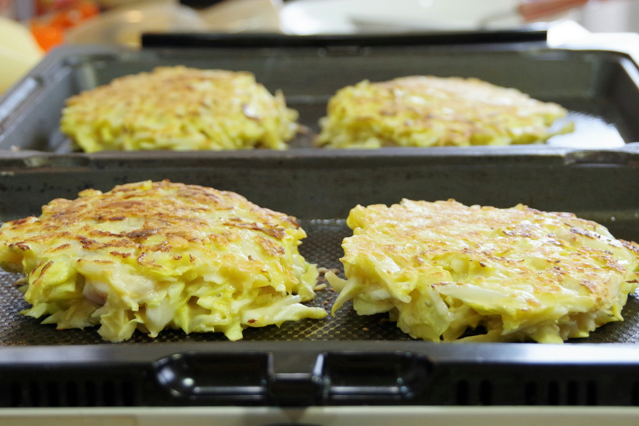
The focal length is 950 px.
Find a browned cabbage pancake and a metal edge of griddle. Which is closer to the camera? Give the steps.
Browned cabbage pancake: at (434, 114), depth ≈ 51.1 cm
Metal edge of griddle: at (333, 40), depth ≈ 60.1 cm
Compare the depths: 51.1 < 60.1
Closer to the camera: browned cabbage pancake
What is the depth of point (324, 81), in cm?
60.0
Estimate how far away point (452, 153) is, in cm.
44.5
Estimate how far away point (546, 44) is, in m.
0.591
